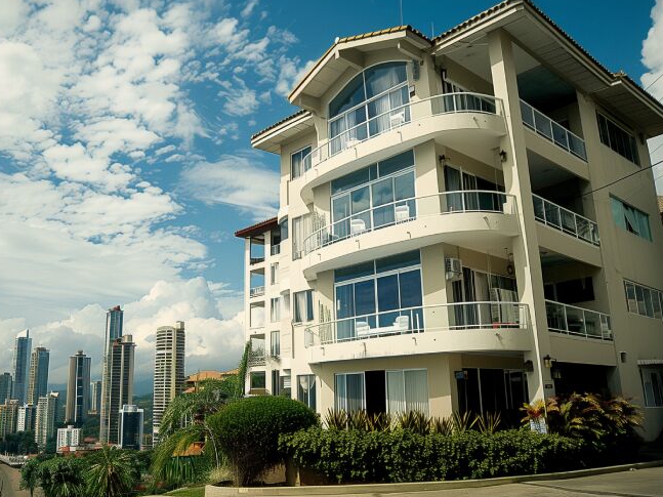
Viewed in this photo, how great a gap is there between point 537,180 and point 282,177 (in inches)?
407

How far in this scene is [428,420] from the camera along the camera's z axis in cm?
1556

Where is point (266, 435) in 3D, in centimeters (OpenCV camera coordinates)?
(-169, 482, 1552)

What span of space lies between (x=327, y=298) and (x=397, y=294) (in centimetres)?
299

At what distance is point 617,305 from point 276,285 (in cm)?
2119

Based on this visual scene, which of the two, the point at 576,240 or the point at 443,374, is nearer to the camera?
the point at 443,374

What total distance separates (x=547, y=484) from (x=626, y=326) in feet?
32.5

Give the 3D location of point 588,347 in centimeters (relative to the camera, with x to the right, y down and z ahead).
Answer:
(741, 291, 1893)

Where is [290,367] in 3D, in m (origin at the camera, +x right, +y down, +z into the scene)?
(-1.70, 4.82, 24.52)

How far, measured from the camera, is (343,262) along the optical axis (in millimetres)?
19336

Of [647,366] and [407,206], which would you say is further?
[647,366]

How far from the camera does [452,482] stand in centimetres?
1355

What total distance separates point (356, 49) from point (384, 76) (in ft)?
4.17

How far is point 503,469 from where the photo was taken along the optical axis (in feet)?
46.1

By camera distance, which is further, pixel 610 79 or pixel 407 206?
pixel 610 79

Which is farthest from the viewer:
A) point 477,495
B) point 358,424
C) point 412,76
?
point 412,76

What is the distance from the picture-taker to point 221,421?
15558 millimetres

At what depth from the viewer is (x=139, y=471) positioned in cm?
2552

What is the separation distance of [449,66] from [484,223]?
19.3ft

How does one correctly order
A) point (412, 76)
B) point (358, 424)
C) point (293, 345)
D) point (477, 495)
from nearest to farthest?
point (477, 495) < point (358, 424) < point (412, 76) < point (293, 345)

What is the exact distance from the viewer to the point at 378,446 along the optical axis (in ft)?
47.5

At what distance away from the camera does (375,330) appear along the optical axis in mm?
17920

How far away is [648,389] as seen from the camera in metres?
21.6
